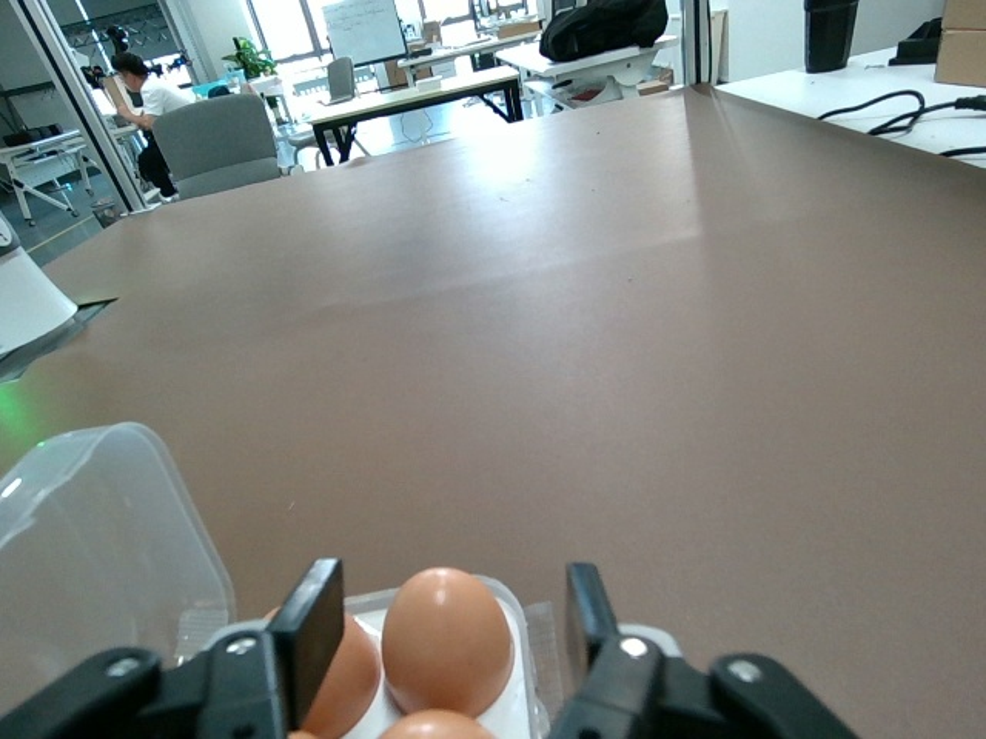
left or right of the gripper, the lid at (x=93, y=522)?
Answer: left
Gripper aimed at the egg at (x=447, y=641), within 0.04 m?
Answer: yes
